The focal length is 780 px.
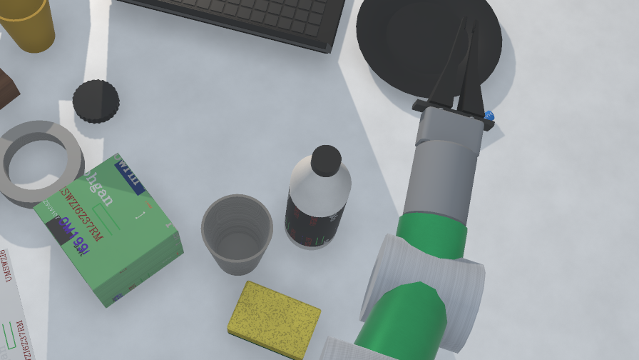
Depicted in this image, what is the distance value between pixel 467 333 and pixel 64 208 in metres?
0.46

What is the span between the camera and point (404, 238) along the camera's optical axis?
0.75m

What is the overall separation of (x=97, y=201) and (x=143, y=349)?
0.591ft

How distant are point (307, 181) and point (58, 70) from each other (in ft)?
1.37

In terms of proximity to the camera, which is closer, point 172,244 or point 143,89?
point 172,244

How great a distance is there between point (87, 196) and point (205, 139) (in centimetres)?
18.8

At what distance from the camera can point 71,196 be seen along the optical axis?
2.839 feet

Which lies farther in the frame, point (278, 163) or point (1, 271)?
point (278, 163)

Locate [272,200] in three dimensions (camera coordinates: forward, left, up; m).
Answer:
(0.977, 0.059, -0.026)

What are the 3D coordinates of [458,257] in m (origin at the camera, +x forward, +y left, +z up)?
(0.745, -0.134, -0.074)

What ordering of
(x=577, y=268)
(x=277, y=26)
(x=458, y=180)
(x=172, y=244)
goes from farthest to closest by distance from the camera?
(x=277, y=26) > (x=577, y=268) > (x=172, y=244) > (x=458, y=180)

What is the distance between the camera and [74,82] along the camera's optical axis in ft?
3.33

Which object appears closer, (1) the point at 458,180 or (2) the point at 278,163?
(1) the point at 458,180

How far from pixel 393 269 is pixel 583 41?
57.1cm

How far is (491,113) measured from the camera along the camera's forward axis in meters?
1.03

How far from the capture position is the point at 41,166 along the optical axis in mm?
968

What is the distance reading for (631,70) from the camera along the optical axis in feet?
3.59

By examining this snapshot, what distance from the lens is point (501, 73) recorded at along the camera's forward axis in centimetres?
107.4

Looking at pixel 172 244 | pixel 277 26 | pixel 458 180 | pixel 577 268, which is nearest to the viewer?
pixel 458 180

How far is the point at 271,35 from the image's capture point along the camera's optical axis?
865 millimetres

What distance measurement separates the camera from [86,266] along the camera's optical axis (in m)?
0.84

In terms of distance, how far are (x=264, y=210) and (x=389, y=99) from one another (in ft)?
0.91

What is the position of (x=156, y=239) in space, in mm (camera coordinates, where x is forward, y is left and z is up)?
(855, 179, -66)
